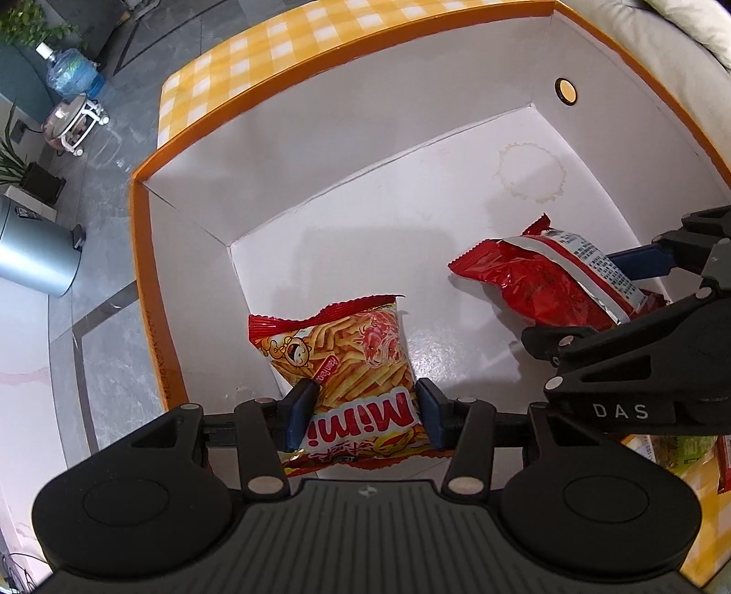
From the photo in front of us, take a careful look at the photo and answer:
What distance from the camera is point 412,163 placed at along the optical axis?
242mm

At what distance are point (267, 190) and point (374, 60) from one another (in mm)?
115

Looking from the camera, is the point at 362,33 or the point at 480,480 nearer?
the point at 480,480

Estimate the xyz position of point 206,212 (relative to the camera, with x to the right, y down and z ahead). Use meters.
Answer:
(-0.112, -0.065, 0.211)

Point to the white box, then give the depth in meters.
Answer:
(136, 273), 0.136 meters

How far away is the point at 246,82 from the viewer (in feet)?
0.999

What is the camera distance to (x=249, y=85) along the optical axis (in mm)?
301

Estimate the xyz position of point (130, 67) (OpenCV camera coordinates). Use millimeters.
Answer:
(-1320, -1328, 1185)

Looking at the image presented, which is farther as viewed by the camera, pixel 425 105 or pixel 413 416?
pixel 425 105

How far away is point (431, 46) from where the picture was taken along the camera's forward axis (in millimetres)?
158

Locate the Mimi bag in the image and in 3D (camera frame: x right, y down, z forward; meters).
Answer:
(346,357), at (-0.009, 0.022, 0.148)

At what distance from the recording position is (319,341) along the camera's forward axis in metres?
0.153

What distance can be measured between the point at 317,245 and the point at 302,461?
0.507ft

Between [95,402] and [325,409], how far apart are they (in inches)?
39.21

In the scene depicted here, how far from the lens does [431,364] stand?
0.209m

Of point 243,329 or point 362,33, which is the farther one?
point 362,33

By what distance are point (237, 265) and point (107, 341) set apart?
0.818m

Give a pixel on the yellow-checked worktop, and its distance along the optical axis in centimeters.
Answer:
[273, 41], 31.9 centimeters

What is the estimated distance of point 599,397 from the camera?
79 millimetres

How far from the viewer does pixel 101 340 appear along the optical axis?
2.481 ft
